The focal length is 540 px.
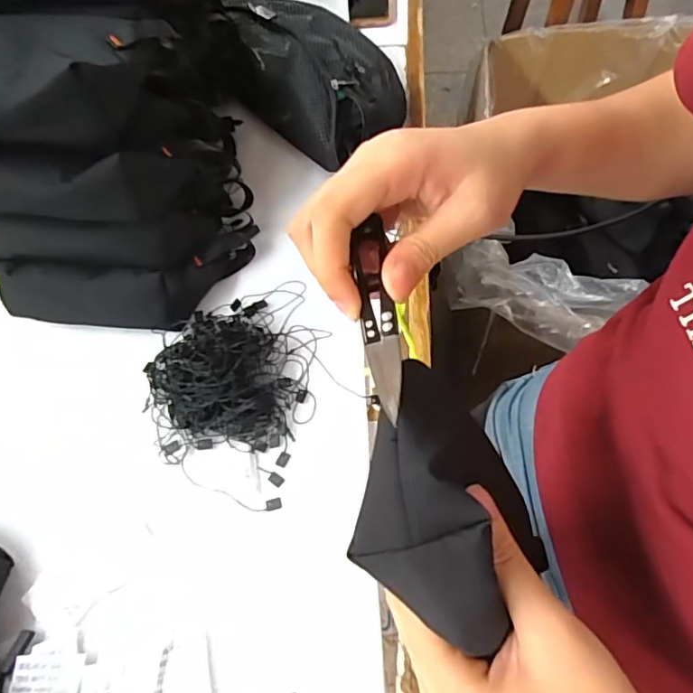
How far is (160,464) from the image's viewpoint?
40.3cm

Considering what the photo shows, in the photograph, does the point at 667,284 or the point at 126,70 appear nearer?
the point at 667,284

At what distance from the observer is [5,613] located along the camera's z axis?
1.226 feet

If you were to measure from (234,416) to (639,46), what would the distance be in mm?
931

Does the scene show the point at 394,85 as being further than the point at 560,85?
No

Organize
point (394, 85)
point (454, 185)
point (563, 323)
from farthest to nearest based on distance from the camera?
point (563, 323) > point (394, 85) > point (454, 185)

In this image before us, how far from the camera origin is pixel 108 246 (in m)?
0.427

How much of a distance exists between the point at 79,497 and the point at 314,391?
0.184 meters

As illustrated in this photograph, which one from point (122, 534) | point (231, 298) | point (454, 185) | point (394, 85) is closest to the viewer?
point (454, 185)

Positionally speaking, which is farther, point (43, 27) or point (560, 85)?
point (560, 85)

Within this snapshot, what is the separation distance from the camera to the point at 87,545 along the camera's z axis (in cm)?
39.0

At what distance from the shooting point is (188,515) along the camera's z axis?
1.246ft

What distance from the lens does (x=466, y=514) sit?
0.624 feet

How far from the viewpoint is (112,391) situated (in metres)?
0.448

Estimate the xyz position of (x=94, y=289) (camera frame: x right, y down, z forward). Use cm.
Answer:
(-19.9, -4.6, 43.9)

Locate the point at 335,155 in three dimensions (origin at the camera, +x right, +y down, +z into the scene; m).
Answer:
(-0.009, -0.178, 0.494)

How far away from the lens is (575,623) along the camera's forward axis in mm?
217

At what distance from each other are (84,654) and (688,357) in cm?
39.0

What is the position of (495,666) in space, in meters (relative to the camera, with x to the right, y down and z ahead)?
(0.059, 0.124, 0.215)

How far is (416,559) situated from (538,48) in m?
0.946

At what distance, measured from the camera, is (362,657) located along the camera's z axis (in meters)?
0.338

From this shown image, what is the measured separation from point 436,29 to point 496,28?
0.218m

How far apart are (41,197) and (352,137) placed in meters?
0.267
